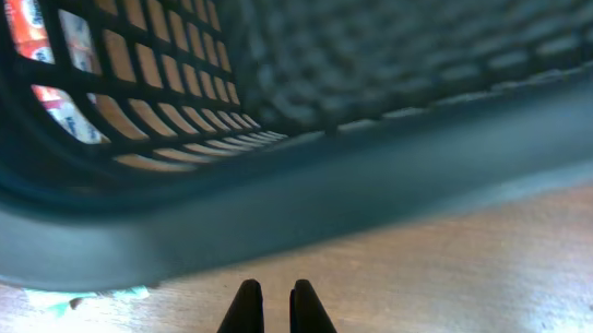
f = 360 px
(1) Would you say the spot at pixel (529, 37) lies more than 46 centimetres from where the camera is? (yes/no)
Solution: No.
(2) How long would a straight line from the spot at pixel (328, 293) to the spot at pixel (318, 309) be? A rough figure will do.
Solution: Approximately 29 centimetres.
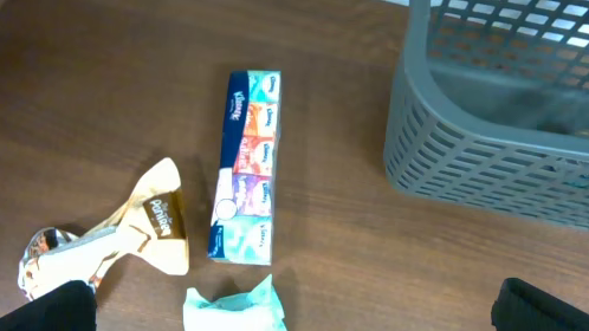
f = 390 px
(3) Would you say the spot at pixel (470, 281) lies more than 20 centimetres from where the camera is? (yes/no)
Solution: Yes.
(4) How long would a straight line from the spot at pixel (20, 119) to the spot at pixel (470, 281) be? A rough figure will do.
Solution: Approximately 68 centimetres.
